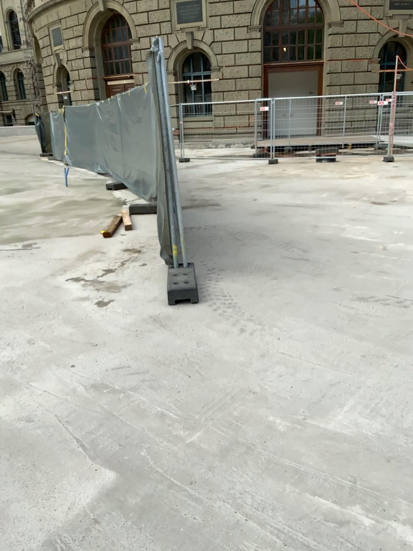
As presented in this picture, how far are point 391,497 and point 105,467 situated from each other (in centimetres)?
119

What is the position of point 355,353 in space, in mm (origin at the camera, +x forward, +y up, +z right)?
(2879, -495, 923)

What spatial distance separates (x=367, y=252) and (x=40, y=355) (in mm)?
3428

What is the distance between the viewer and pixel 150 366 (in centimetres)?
281

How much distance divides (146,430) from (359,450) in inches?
39.1

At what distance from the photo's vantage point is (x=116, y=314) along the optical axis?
3.54 meters

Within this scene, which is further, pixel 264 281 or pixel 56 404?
pixel 264 281

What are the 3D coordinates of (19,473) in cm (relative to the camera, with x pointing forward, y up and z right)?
(199, -86, -81)

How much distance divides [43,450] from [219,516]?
90 centimetres

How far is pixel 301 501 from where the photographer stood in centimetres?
179

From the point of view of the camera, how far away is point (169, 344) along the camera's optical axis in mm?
3068

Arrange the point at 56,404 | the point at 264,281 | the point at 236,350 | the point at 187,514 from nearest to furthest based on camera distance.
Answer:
the point at 187,514
the point at 56,404
the point at 236,350
the point at 264,281

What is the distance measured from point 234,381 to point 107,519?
1.08 meters

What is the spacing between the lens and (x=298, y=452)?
2.06 meters

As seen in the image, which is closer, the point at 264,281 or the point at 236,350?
the point at 236,350

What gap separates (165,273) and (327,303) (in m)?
1.42

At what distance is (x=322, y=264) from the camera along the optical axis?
177 inches

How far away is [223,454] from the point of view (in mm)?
2061

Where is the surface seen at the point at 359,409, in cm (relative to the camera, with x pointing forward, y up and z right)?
(234, -69, 77)

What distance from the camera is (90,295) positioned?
393 centimetres

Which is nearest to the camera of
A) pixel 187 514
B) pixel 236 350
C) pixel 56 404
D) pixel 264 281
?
pixel 187 514

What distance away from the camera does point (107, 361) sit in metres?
2.86
